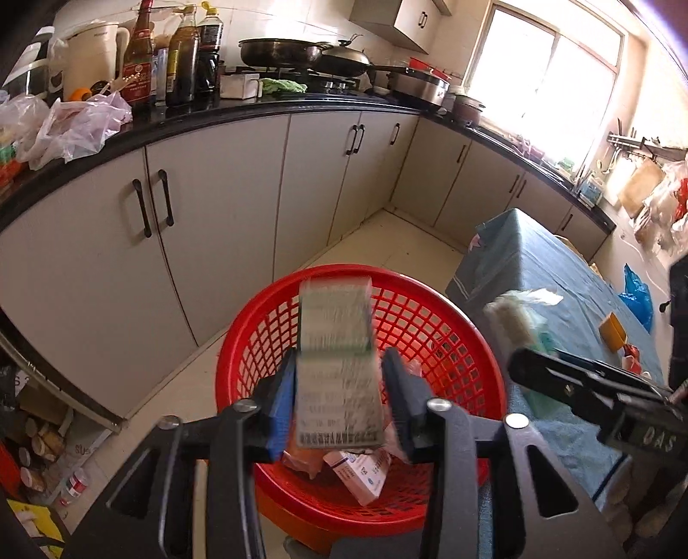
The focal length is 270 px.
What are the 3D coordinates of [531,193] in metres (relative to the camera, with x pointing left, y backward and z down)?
(-1.127, -1.204, -0.552)

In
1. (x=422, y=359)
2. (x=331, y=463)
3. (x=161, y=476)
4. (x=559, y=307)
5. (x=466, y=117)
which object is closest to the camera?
(x=161, y=476)

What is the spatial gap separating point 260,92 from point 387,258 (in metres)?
1.098

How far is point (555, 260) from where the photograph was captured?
0.401m

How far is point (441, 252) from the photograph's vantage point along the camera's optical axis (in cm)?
162.5

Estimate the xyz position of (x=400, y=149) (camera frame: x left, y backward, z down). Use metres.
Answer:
(-0.344, -1.384, -0.805)

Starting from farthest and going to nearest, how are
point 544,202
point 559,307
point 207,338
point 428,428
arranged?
point 544,202 → point 207,338 → point 559,307 → point 428,428

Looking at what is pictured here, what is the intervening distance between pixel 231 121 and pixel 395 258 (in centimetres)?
117.1

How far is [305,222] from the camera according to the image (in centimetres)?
99.2

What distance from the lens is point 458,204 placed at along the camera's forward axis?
152.4 cm

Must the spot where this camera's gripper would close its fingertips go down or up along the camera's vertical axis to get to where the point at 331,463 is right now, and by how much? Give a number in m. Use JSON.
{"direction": "down", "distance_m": 0.091}

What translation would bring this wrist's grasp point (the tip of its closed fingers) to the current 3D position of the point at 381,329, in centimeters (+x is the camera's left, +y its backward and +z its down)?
(-3.8, -12.4, 0.7)

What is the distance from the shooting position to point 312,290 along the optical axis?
4.54 inches

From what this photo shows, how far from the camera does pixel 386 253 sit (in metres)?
1.472

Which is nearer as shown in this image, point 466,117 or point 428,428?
point 428,428

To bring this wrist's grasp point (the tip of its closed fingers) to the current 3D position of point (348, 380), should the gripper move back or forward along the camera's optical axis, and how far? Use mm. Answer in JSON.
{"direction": "back", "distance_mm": 36}

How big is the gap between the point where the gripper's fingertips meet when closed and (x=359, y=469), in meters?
0.103

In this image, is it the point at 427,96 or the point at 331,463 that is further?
the point at 427,96

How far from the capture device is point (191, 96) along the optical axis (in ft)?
1.259

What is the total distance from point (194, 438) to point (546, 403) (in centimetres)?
26.4

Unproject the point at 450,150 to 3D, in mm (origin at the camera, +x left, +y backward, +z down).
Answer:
(-659, -1360, -826)

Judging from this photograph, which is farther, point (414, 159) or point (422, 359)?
point (414, 159)

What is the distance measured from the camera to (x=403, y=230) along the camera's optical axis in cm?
169.2

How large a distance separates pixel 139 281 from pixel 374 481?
580 mm

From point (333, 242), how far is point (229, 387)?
49.73 inches

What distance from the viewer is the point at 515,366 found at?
0.362 ft

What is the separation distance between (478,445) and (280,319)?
0.178 meters
